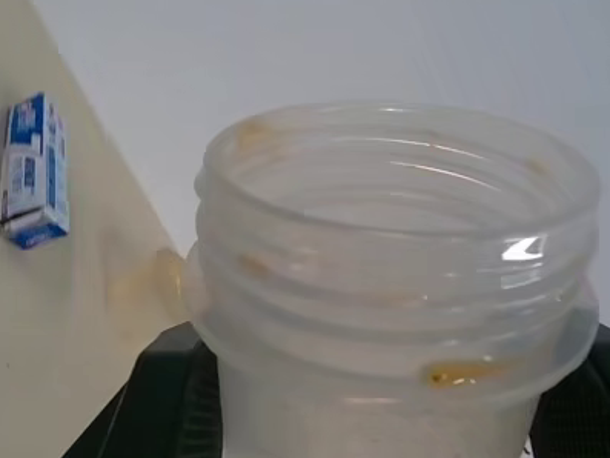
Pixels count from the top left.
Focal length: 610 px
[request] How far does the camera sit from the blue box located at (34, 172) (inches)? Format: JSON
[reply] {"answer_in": 17.2}
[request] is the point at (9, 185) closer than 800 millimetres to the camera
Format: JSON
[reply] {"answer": true}
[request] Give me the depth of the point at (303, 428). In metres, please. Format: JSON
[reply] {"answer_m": 0.073}
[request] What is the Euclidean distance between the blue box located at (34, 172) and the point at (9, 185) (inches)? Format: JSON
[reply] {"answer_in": 0.7}
